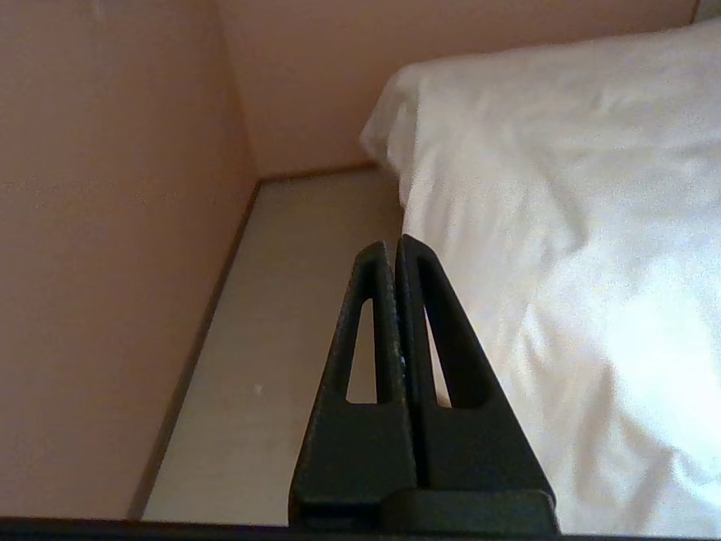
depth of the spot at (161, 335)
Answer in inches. It's about 45.9 in away.
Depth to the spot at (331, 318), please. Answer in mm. That's 1455 mm.
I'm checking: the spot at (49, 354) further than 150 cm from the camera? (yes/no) No
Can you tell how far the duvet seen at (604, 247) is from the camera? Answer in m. About 0.551 m.
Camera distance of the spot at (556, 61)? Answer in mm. Maybe 1396 mm.
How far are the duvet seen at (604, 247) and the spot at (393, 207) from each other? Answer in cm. Somewhere around 147.4 cm.
